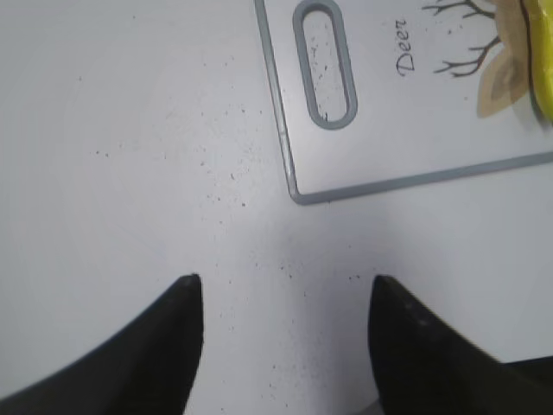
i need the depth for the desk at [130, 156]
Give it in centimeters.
Roughly 37.1 cm from the viewpoint.
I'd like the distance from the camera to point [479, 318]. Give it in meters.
Close to 0.345 m.
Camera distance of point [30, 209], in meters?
About 0.379 m.
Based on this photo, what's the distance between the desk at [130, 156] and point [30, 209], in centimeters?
It comes to 10.2 cm.
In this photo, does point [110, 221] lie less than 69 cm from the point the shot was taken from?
yes
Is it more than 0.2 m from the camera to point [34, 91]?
yes
